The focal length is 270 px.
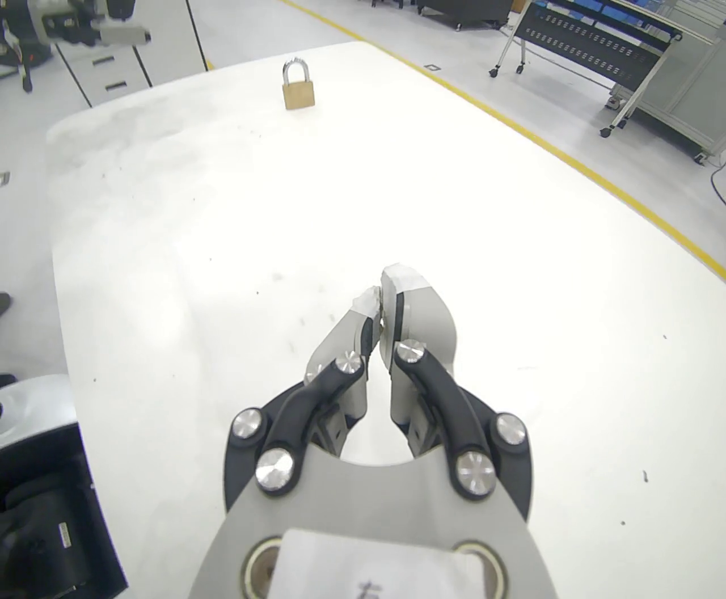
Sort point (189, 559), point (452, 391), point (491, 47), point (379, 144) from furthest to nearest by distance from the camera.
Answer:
point (491, 47)
point (379, 144)
point (189, 559)
point (452, 391)

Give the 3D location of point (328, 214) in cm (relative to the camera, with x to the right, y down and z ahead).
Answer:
(-3.5, -7.3, 28.0)

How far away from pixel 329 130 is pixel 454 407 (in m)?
0.387

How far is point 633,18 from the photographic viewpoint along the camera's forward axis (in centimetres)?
156.2

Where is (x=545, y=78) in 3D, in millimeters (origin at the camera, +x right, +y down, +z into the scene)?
(1691, -1899, 2368)

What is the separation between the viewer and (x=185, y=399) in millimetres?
184

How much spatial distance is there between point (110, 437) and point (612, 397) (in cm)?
36.7

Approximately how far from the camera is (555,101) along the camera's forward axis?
2.125 metres

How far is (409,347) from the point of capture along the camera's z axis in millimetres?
89

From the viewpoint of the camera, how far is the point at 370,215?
28.2cm

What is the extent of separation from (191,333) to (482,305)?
240 mm

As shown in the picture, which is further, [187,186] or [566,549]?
[187,186]

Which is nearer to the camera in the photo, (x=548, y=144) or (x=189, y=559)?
(x=189, y=559)

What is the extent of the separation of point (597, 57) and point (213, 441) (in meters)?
2.992

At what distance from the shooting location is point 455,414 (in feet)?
0.225

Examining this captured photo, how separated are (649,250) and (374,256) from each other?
30.5 cm

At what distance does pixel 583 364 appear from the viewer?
0.212 m

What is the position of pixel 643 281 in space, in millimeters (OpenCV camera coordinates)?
(284, -3, 257)

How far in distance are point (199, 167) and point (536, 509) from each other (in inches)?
17.30

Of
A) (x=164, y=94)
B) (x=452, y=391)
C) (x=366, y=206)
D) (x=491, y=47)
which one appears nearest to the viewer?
(x=452, y=391)

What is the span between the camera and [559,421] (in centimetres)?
18.9

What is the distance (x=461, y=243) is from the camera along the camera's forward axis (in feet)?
0.883

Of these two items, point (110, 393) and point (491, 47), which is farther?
point (491, 47)
